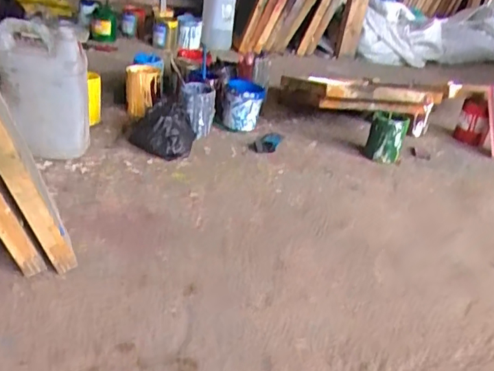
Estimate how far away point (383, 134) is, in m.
1.404
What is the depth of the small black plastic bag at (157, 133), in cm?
135.5
